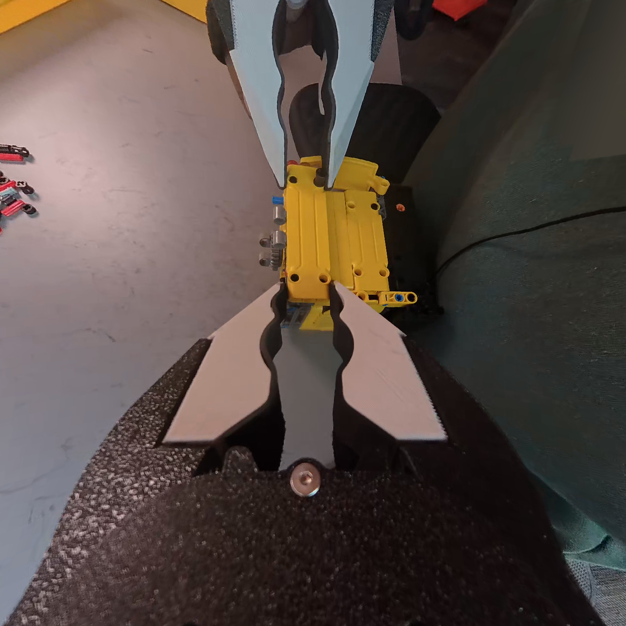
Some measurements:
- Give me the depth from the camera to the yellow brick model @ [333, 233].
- I'd estimate 16 centimeters.
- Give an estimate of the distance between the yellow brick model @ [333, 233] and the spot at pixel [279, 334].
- Estimated: 8 centimeters.
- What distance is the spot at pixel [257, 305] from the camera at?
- I'd estimate 11 centimeters.
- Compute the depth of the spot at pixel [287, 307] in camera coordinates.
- About 16 centimeters from the camera.
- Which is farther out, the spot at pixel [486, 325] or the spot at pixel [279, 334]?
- The spot at pixel [486, 325] is the farther one.
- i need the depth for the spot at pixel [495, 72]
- Around 18 centimeters.
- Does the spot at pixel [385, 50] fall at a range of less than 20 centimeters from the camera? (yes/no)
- No.
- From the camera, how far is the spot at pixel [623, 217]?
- Around 13 centimeters.
